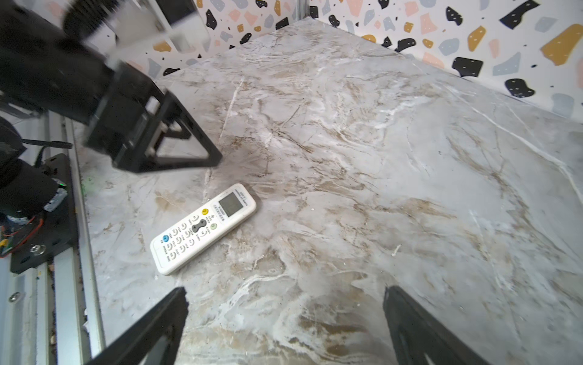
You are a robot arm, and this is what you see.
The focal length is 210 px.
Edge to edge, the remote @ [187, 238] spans 4.9 cm.
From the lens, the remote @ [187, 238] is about 25.3 cm away.
